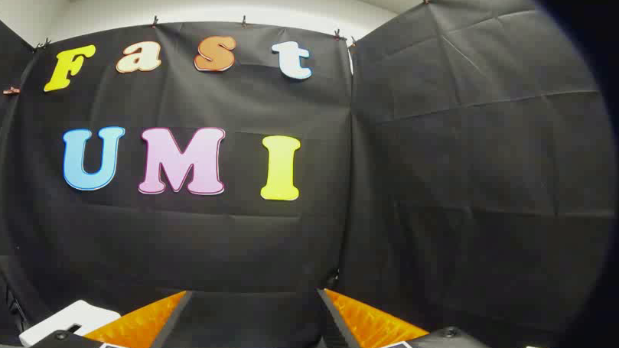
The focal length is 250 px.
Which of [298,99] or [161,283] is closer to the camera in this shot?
[161,283]

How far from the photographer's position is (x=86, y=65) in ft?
2.206

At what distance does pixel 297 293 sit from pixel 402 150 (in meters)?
0.848

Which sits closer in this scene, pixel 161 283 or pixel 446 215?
pixel 446 215

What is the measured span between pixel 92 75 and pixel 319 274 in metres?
1.530

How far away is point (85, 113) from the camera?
69.6 cm

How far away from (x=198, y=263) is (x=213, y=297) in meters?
0.206

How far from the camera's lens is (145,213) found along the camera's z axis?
813mm

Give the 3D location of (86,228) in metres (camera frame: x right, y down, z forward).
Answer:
(-0.925, 0.258, 0.691)

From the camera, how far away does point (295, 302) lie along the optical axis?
1.028 m

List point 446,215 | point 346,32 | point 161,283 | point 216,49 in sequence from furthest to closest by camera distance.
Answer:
point 346,32, point 216,49, point 161,283, point 446,215

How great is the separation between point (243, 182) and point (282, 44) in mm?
802

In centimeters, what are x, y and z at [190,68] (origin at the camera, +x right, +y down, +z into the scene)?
(-50.1, -55.7, 91.5)

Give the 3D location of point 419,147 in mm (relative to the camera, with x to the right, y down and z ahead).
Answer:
(389, -105, 794)

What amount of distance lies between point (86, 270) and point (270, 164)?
1033mm

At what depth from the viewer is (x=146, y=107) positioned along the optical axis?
2.727 feet

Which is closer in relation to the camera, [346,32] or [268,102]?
[268,102]

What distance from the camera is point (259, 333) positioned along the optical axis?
95.9 cm

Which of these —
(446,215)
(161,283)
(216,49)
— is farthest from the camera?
(216,49)

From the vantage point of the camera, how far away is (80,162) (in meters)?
0.692

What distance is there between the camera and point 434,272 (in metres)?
0.667

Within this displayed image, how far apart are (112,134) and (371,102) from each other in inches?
44.07

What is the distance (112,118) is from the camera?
762 millimetres
